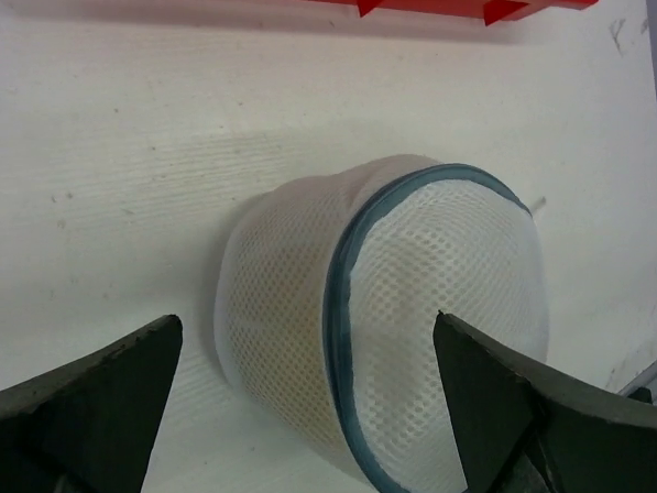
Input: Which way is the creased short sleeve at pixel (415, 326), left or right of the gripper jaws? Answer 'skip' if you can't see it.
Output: skip
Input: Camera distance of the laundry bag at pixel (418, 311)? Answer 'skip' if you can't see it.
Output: 17.5 cm
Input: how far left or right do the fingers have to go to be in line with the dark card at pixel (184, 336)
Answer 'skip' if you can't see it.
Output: skip
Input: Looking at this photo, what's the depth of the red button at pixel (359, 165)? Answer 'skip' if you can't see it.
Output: skip
